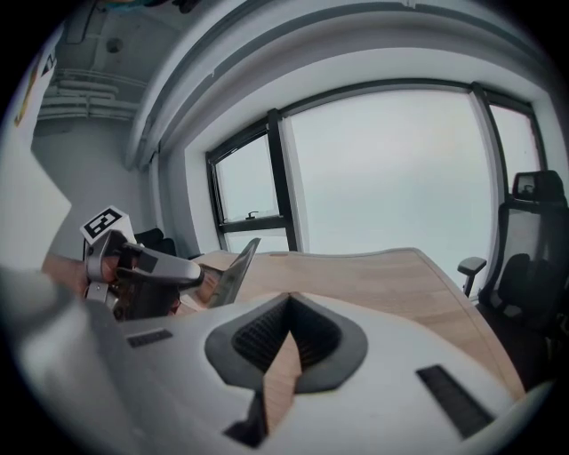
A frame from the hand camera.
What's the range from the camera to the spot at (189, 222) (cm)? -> 121.9 cm.
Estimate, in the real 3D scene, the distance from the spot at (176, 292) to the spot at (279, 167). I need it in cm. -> 98.3 cm.
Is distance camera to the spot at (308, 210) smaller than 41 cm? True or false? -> False.
